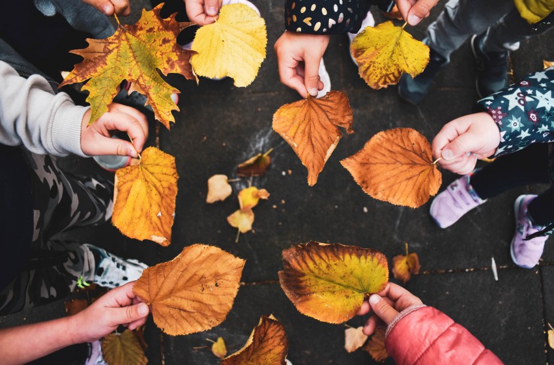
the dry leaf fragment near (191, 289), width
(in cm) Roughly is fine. 11cm
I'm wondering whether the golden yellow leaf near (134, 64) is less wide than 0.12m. Nope
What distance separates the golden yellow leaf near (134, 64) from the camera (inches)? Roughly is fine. 25in
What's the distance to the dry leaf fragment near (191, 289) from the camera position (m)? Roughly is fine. 0.67m
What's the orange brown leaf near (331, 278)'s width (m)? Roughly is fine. 0.11m
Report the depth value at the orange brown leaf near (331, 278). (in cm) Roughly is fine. 69cm
